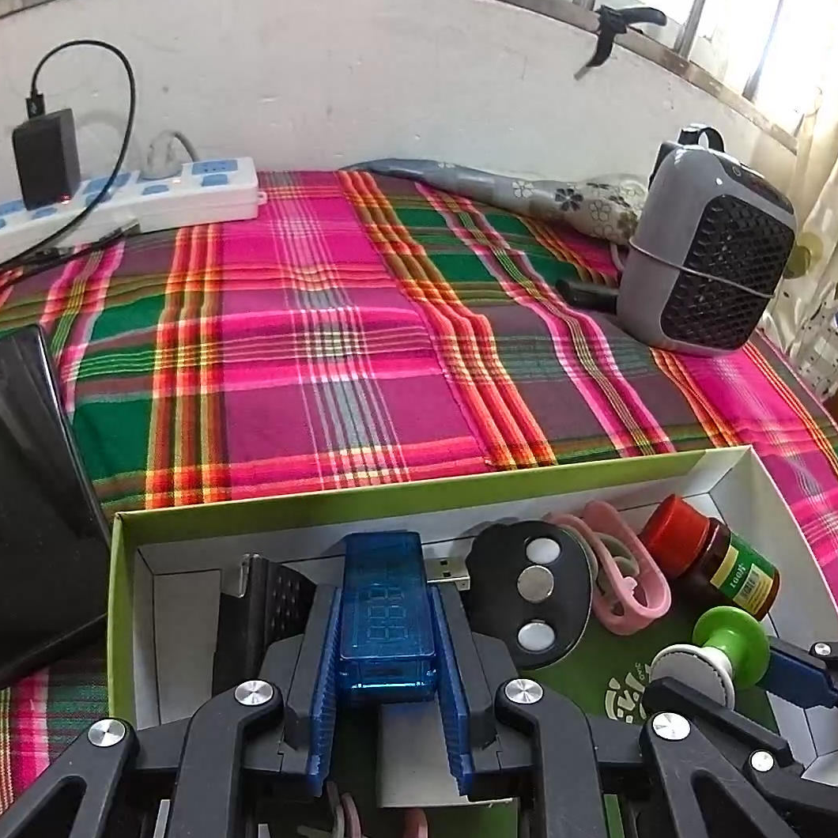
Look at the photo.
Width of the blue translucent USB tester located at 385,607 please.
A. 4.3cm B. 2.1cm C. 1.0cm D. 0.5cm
B. 2.1cm
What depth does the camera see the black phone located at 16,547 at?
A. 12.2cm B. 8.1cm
A. 12.2cm
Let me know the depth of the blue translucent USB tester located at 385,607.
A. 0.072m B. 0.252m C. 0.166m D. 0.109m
D. 0.109m
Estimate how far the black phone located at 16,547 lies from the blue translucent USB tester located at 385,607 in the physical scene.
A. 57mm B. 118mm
B. 118mm
